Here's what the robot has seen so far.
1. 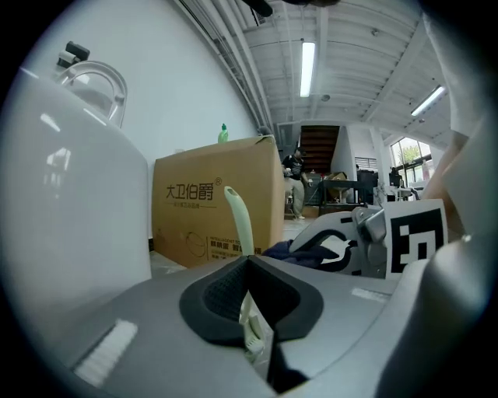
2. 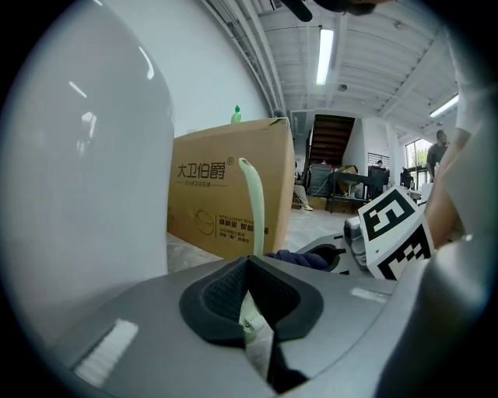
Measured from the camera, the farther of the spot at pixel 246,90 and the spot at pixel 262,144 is the spot at pixel 246,90.
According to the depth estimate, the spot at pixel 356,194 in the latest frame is 92 inches from the camera.
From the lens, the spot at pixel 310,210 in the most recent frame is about 88 inches away.
